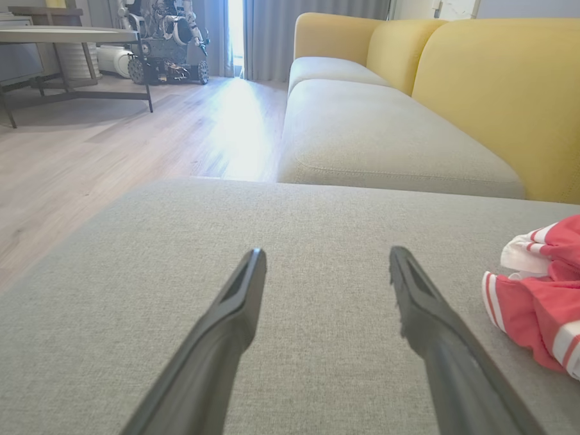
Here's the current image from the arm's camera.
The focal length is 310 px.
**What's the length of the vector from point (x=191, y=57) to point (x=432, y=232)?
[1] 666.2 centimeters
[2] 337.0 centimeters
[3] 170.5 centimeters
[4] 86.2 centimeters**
[2] 337.0 centimeters

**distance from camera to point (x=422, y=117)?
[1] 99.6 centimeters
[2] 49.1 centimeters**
[1] 99.6 centimeters

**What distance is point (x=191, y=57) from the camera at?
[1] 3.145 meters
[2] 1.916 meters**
[1] 3.145 meters

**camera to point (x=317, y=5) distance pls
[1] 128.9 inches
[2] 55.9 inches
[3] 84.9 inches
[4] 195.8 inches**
[1] 128.9 inches

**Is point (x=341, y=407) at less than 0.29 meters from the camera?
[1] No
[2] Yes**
[2] Yes

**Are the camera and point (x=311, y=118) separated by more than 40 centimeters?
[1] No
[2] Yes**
[2] Yes

